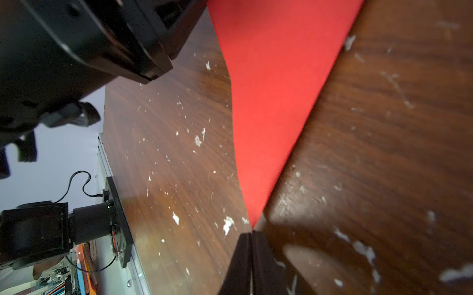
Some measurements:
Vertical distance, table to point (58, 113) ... 3.2 inches
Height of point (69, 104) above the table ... 3.0 inches
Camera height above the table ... 3.2 inches
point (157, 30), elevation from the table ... 1.9 inches
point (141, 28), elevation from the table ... 2.2 inches
